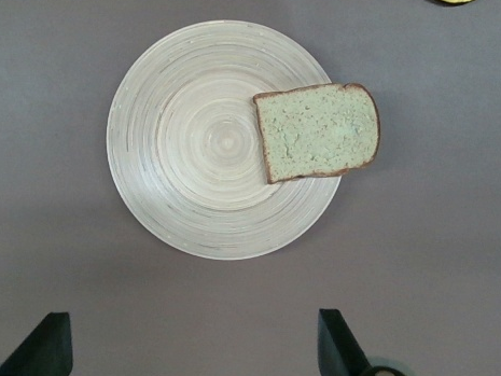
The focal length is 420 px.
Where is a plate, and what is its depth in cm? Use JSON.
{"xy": [184, 151], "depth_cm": 55.4}
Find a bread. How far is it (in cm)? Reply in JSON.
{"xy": [319, 129], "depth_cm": 50.0}
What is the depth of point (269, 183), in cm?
53.6
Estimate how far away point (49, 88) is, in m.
0.569
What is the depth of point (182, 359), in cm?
58.8
